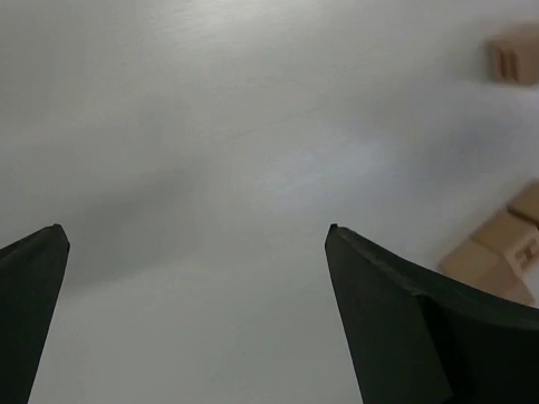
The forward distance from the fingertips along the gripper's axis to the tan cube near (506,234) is 8.2 cm.
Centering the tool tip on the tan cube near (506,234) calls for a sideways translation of 21.0 cm to the right.
